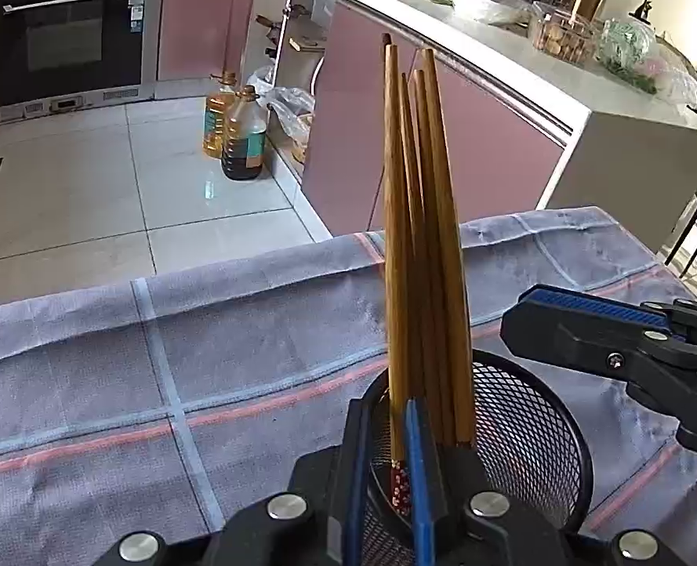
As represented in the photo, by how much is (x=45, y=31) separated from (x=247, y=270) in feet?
6.93

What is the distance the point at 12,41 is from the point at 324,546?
2.35 m

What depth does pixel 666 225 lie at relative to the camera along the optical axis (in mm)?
943

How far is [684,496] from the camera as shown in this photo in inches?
9.34

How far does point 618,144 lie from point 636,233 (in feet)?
1.04

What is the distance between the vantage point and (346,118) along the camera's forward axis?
1202 millimetres

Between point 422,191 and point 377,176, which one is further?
point 377,176

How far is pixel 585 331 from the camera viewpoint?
0.13 meters

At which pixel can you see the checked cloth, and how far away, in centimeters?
(30, 410), 21.3 centimeters

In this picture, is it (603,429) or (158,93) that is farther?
(158,93)

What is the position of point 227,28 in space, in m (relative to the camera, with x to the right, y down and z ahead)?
(-0.592, -1.201, 2.019)

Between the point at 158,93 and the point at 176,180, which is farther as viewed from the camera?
the point at 158,93

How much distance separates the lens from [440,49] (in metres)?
0.81

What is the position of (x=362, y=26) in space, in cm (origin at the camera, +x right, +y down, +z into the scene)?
(2.4, -61.1, 103.7)

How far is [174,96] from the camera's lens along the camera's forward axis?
2157 mm

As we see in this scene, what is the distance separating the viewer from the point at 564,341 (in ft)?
0.43

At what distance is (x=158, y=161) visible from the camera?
5.701ft
